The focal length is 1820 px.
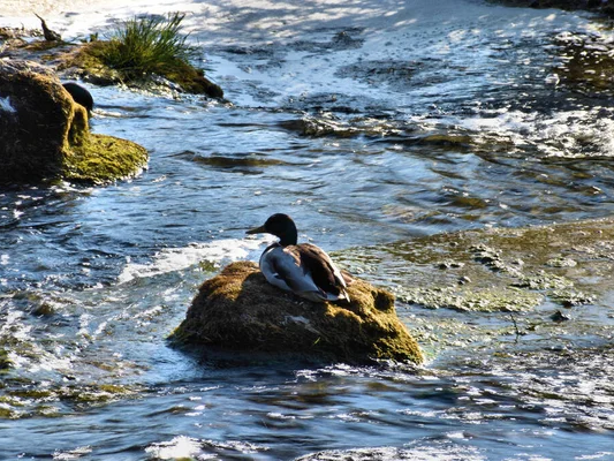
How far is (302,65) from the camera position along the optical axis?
3123cm

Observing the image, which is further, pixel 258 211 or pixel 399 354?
pixel 258 211

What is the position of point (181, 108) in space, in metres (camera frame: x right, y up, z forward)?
(-1.77, 1.71, 25.65)

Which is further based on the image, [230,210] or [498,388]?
[230,210]

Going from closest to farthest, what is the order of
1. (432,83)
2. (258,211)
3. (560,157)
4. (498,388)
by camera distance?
(498,388) < (258,211) < (560,157) < (432,83)

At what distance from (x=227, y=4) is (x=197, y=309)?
2676 cm

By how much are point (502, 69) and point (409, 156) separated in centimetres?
792

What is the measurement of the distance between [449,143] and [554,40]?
10633 millimetres

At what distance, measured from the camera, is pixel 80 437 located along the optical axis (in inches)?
343

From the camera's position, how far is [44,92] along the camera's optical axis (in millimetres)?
19005

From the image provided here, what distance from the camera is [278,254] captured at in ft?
38.3

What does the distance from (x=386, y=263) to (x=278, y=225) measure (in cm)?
269

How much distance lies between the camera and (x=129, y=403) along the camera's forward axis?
9.96 metres

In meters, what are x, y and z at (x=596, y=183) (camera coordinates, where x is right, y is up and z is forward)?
(3.11, 0.50, 19.61)

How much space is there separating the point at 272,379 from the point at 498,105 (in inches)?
620

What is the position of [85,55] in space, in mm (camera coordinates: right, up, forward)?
(-3404, 2686, 28017)

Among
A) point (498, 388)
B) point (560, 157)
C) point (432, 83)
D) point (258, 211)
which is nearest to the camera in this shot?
point (498, 388)

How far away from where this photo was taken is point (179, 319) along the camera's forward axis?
504 inches

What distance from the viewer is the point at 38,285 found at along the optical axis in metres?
14.1

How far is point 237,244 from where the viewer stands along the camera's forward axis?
1637cm

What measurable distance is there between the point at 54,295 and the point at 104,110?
11.4 metres

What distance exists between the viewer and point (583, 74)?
1126 inches

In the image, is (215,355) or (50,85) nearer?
(215,355)
